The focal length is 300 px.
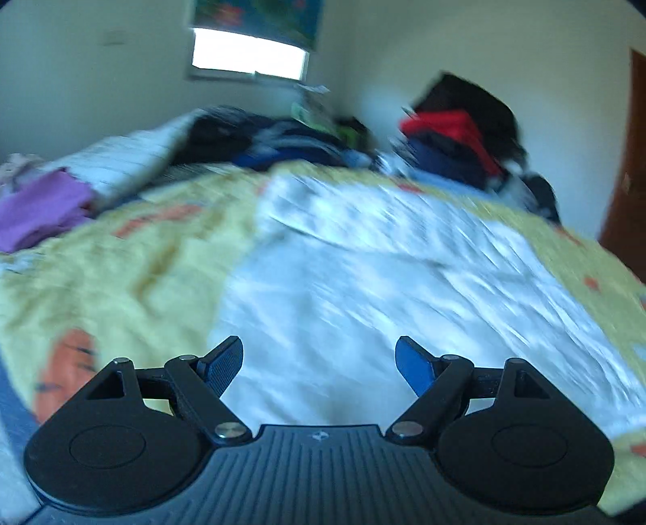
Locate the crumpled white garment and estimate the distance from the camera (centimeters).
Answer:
(363, 283), 34.6 centimeters

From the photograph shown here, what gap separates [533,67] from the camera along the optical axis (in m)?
1.493

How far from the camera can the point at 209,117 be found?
917 mm

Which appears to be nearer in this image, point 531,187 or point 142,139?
point 142,139

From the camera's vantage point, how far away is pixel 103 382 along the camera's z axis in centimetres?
7.2

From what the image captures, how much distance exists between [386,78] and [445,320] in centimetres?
287.7

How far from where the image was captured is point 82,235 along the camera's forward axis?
396 millimetres

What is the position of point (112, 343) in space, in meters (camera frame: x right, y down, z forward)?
(-0.192, 0.069, 0.225)

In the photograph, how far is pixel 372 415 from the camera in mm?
196

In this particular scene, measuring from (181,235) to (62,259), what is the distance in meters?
0.203

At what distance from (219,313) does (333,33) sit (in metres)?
3.086

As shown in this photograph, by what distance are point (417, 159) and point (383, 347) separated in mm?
1714

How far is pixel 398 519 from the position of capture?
35 millimetres

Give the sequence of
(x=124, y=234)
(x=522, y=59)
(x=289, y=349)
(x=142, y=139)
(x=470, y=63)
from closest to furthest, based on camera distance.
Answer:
(x=289, y=349) < (x=124, y=234) < (x=142, y=139) < (x=522, y=59) < (x=470, y=63)

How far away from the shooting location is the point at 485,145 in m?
1.628

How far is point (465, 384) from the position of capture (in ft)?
0.265

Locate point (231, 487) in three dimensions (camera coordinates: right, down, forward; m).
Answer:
(-0.016, 0.039, 0.042)

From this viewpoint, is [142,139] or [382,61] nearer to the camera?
[142,139]

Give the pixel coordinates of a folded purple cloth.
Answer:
(40, 214)
